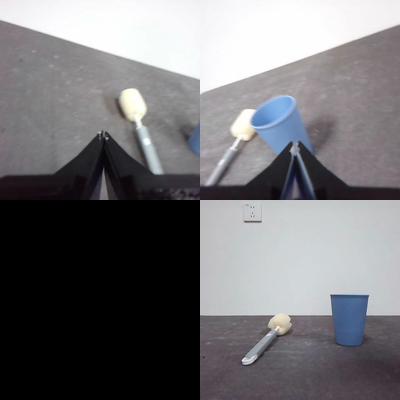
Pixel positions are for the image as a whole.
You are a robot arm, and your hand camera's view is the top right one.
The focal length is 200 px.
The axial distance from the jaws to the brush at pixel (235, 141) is 304 mm.
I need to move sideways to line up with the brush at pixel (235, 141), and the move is 140 mm left.
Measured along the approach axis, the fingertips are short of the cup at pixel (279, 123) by 148 mm.
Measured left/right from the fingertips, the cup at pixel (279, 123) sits 22 mm left.
